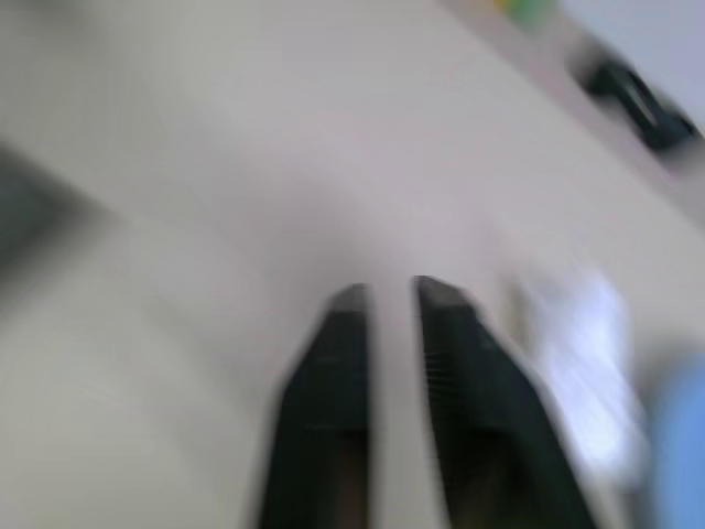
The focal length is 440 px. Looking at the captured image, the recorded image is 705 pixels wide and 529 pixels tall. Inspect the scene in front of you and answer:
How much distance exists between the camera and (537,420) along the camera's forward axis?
6.2cm

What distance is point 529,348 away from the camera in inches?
7.84

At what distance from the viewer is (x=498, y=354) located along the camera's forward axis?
0.070 metres

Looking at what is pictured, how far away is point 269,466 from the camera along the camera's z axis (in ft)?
0.196

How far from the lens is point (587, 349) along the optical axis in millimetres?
190

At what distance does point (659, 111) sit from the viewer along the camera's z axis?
41.5 cm

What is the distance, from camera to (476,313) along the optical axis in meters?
0.079

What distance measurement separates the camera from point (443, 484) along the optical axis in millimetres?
71

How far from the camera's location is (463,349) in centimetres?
6.8
